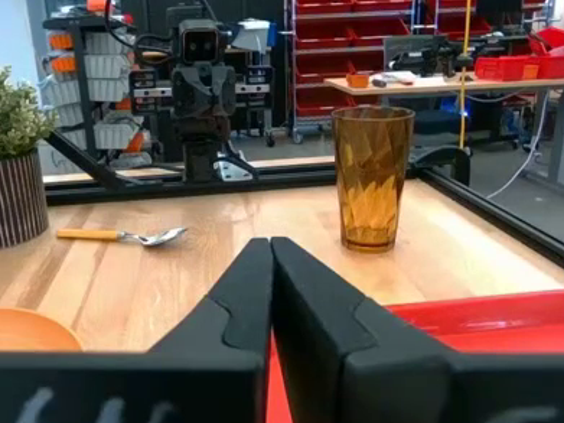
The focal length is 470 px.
To grasp the cup @ <371, 129>, the gripper must open about 0.070 metres.
Ranking the cup @ <371, 129> and the spoon @ <106, 236> by depth, the farther comes out as the spoon.
Physically, the cup @ <371, 129> is about 0.166 metres in length.
